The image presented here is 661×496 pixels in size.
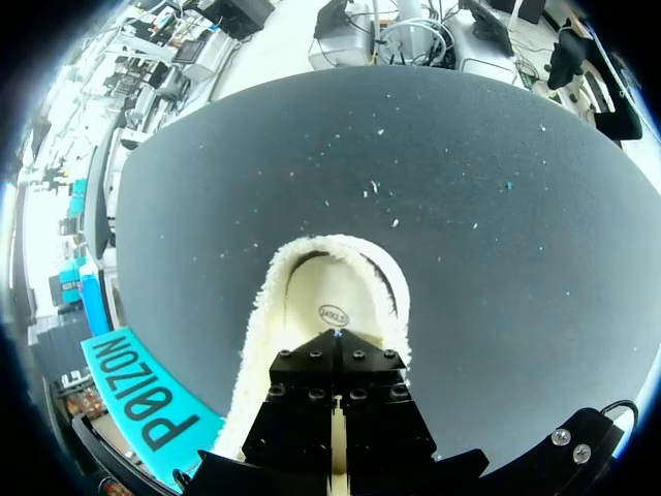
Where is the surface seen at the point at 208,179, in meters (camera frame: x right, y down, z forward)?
(-0.122, -0.070, 0.172)

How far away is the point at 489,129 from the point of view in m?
0.098

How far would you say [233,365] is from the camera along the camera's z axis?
0.182 metres

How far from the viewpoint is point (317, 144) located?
0.135 meters

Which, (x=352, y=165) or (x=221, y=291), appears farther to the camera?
(x=221, y=291)

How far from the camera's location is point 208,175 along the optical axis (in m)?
0.172

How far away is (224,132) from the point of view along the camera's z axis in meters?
0.163

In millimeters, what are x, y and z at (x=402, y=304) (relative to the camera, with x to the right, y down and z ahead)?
(39, 30, 125)

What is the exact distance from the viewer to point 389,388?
6.9 cm

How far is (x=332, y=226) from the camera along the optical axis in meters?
0.137

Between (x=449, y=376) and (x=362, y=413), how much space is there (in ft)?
0.318

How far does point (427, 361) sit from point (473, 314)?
1.70 inches

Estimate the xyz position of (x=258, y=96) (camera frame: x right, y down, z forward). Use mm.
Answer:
(-70, -141, 149)

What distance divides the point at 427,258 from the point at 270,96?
17.8 centimetres

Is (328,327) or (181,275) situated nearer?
(328,327)

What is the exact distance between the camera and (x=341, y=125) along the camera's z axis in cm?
12.9

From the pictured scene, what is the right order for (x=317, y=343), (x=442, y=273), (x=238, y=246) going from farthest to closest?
(x=238, y=246)
(x=442, y=273)
(x=317, y=343)

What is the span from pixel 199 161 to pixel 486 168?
0.245m

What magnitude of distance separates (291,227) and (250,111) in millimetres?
118

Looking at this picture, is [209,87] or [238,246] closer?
[238,246]

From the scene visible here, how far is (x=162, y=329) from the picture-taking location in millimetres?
234

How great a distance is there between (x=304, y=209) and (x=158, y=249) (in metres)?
0.224

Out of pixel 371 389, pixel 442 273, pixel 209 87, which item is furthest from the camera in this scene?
pixel 209 87
